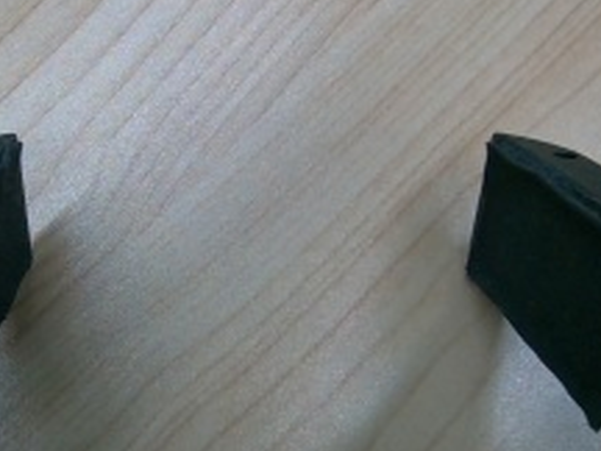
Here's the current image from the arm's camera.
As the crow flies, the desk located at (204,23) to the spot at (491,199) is 67 millimetres.
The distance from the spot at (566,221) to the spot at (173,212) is 61 millimetres.
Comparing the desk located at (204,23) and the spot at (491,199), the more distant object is the desk located at (204,23).
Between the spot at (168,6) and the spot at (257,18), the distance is 19 millimetres.
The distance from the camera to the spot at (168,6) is 122 millimetres.
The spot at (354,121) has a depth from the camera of 118 millimetres.
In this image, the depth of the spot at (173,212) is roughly 106 millimetres.
